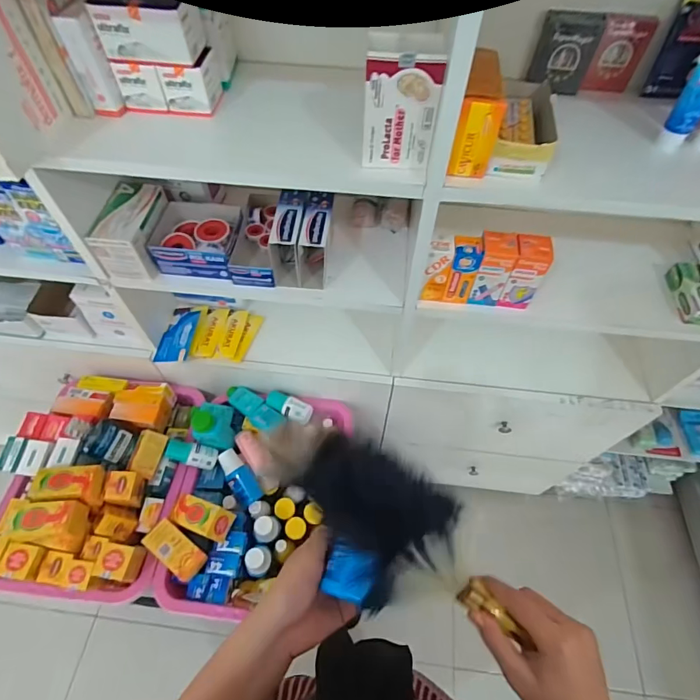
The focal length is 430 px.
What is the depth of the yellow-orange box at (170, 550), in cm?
72.9
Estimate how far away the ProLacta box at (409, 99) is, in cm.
45.4
